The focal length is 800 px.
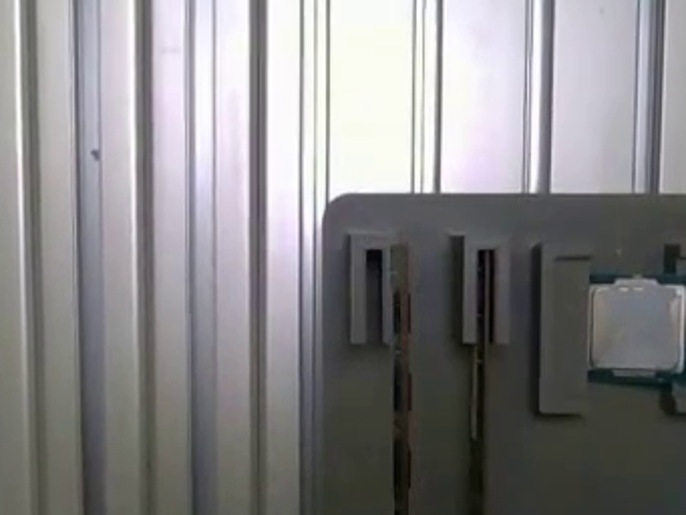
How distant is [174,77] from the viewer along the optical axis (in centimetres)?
28.0

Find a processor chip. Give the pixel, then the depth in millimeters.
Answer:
(638, 328), 267 millimeters

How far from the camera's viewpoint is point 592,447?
0.28 m

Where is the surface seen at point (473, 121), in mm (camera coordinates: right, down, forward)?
(45, -47, 282)

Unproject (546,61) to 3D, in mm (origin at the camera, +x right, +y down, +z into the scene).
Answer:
(71, -68, 284)

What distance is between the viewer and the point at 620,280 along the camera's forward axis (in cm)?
26.9

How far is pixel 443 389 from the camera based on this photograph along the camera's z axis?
0.897 feet

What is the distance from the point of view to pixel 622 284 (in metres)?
0.27

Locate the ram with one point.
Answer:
(401, 437)

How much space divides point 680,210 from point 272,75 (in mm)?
149

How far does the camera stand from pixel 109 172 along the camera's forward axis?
0.28 m

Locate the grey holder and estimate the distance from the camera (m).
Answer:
[604,497], 0.275 m

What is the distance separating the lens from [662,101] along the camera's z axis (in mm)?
282

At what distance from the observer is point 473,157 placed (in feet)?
0.92

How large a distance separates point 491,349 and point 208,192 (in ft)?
0.37

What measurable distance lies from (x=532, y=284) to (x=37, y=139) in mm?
178

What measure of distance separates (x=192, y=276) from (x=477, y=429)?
11.3 cm
